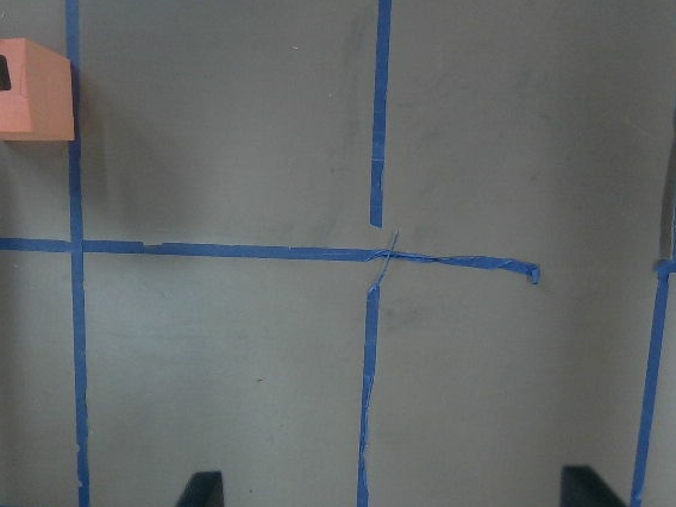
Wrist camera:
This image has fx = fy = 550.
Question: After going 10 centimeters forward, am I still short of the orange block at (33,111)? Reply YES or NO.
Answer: YES

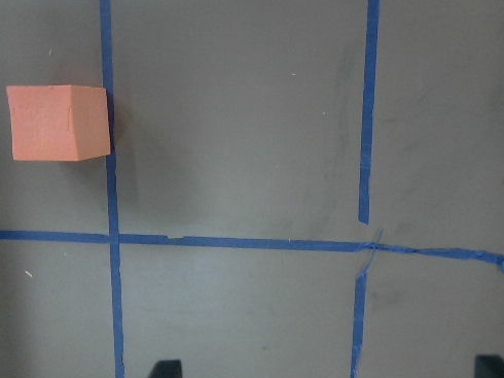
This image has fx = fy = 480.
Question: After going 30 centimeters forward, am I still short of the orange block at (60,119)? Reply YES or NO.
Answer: NO

